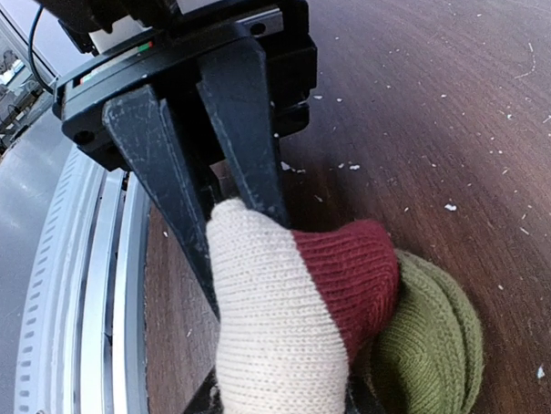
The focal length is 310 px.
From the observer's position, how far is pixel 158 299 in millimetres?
147

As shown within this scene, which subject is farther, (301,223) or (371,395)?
(301,223)

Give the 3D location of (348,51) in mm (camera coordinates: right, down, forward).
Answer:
(54, -115, 205)

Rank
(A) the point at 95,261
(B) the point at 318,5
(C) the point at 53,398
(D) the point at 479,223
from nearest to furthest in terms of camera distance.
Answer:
1. (D) the point at 479,223
2. (C) the point at 53,398
3. (A) the point at 95,261
4. (B) the point at 318,5

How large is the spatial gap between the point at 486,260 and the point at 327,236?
0.073 meters

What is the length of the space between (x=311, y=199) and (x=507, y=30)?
204 mm

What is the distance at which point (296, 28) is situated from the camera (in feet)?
0.328

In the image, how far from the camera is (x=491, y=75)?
144 millimetres

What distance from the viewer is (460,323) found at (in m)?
0.075

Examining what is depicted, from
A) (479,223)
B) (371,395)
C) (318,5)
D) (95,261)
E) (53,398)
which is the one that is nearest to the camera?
(371,395)

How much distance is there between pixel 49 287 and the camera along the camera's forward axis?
0.186m

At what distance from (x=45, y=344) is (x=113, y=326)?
7.2cm

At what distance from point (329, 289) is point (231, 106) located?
5.4 cm

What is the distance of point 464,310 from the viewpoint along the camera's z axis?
0.249 ft

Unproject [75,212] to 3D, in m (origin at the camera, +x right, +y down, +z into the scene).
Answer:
(-0.171, 0.005, 0.226)

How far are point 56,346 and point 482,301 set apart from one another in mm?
233

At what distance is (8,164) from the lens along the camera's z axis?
0.446 meters

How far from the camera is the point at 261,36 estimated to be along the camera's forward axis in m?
0.097

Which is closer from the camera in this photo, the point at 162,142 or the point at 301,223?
the point at 162,142

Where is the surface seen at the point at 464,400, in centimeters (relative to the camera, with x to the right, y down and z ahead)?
(5.3, 5.5, 6.4)

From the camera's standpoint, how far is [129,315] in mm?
148

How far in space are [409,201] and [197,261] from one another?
0.091 meters

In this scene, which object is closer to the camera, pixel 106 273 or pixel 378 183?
pixel 378 183
